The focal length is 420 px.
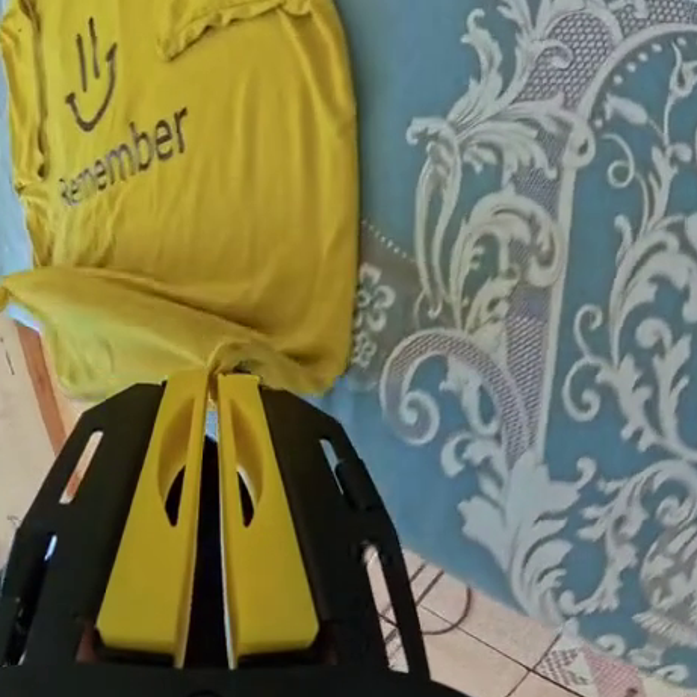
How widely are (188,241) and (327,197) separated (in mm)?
165

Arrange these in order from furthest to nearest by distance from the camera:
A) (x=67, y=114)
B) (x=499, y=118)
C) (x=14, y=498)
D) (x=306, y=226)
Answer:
(x=14, y=498), (x=67, y=114), (x=306, y=226), (x=499, y=118)

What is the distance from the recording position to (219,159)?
30.3 cm

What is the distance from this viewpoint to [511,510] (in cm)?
23.4

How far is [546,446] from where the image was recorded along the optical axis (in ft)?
0.71

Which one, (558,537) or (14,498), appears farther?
(14,498)

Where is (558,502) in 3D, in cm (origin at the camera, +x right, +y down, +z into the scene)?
(12.0, 7.8, 21.6)

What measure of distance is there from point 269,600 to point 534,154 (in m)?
0.21

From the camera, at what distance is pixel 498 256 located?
8.40 inches

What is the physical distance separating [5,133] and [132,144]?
0.60 m

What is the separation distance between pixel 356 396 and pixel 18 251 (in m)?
0.90

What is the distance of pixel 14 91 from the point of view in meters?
0.50

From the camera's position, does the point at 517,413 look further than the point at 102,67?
No

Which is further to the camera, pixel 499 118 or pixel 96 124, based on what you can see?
pixel 96 124

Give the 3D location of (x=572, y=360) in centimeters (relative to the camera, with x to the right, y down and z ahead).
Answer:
(11.1, 0.4, 20.1)

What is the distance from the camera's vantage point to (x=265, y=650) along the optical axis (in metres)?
0.06

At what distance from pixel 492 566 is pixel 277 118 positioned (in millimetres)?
318

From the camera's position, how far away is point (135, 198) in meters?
0.39

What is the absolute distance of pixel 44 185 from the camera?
541 mm

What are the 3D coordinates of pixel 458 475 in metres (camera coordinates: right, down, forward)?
(0.070, 0.074, 0.252)

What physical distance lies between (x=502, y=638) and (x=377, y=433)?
1.04 meters

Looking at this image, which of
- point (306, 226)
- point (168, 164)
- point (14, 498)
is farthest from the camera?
point (14, 498)

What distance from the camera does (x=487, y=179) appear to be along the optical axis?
20.5cm
